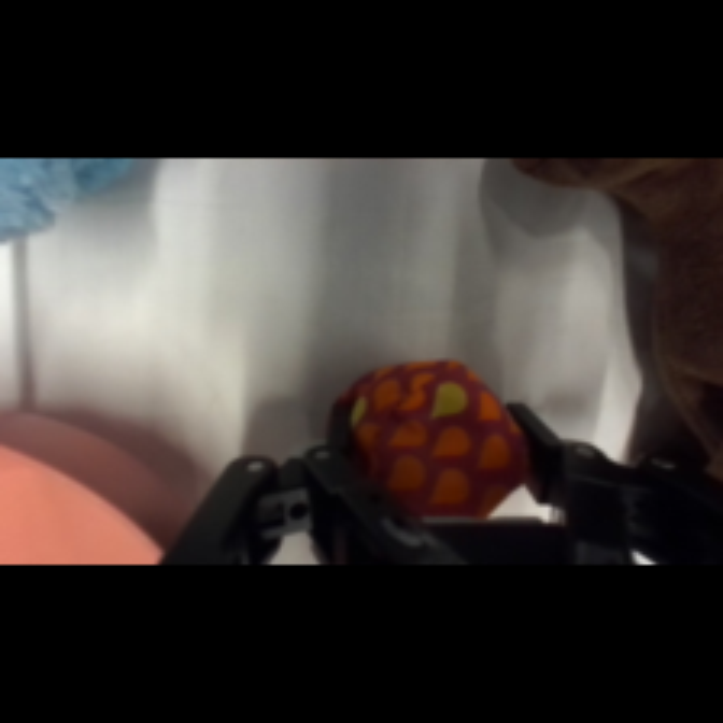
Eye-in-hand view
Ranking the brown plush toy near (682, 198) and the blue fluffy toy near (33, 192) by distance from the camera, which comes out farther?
the brown plush toy
